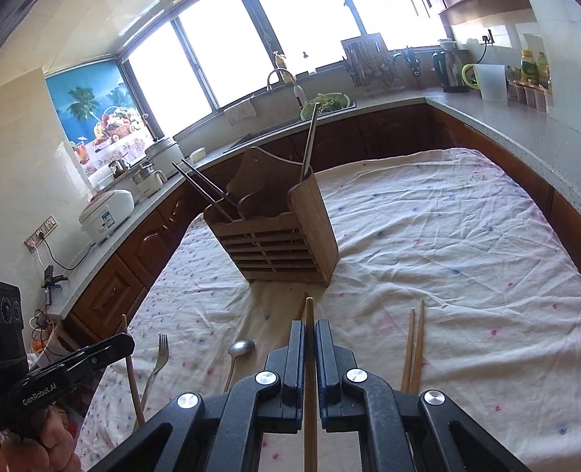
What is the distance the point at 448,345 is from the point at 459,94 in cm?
121.8

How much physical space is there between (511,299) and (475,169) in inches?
12.62

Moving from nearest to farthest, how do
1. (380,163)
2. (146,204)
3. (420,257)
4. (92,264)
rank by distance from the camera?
1. (420,257)
2. (380,163)
3. (92,264)
4. (146,204)

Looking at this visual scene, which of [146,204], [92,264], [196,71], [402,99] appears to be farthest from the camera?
[196,71]

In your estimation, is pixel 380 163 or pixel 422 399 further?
pixel 380 163

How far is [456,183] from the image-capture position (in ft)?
1.298

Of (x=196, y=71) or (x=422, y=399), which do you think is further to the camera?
(x=196, y=71)

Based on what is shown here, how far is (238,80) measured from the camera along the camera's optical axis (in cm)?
178.0

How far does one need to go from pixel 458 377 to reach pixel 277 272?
0.866ft

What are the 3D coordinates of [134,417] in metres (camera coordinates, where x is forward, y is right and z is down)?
(0.250, -0.241, 0.257)

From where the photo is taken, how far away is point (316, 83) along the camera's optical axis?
1.512m

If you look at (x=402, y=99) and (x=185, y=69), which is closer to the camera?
(x=402, y=99)

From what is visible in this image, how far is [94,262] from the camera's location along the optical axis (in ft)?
2.974

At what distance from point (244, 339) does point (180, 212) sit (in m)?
1.301

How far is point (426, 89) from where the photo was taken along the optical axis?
1129 mm

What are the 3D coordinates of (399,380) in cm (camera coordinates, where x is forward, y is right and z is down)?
(18.9, 10.0, 13.1)

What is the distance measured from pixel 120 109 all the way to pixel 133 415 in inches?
96.21

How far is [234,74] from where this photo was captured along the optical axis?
69.01 inches

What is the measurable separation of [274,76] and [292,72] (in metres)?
0.147

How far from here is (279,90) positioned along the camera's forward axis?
62.52 inches

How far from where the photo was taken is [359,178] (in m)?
0.530

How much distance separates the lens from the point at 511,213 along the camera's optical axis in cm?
27.6

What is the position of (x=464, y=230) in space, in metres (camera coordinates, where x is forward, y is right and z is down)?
(0.300, 0.245, -0.015)
